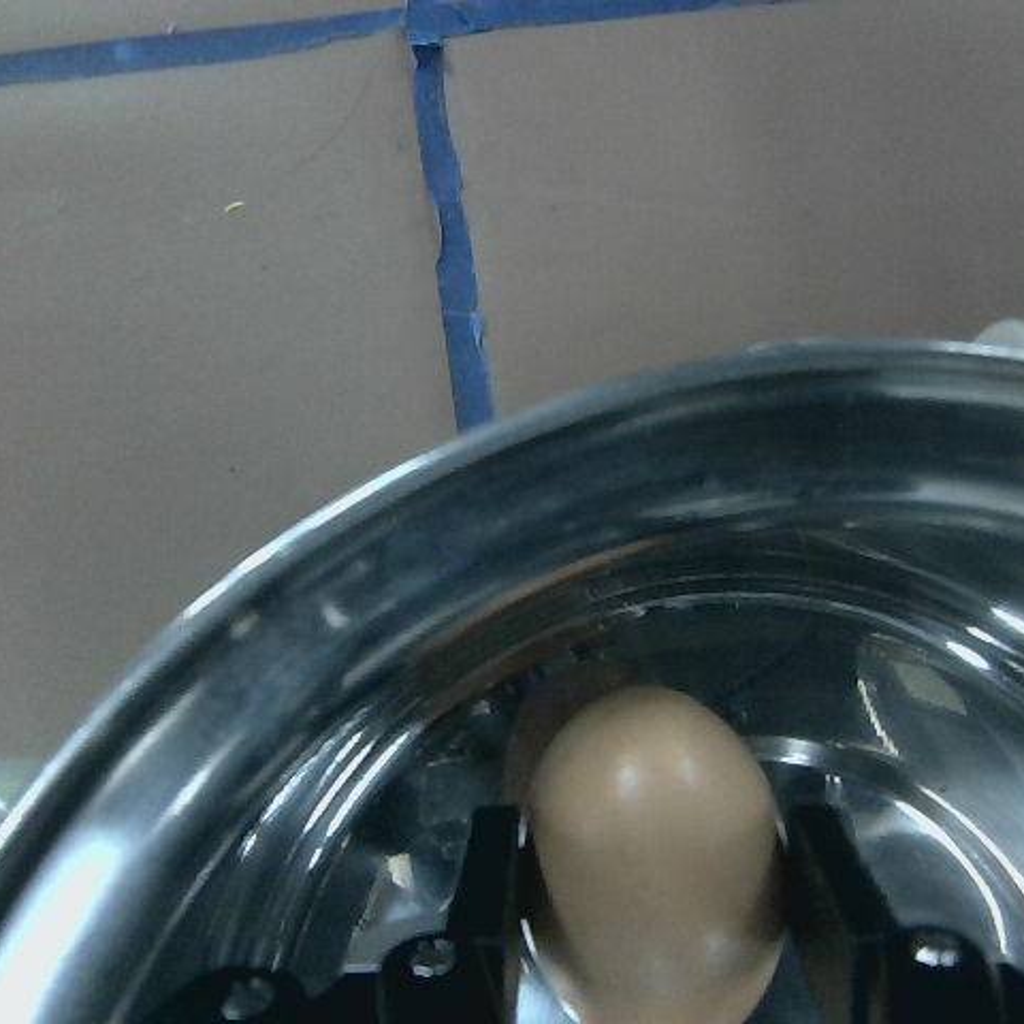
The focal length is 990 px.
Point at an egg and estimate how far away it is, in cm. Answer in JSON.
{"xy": [651, 820], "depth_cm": 13.8}
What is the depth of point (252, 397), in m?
0.247
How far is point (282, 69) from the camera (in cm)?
26.0
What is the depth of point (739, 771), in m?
0.146
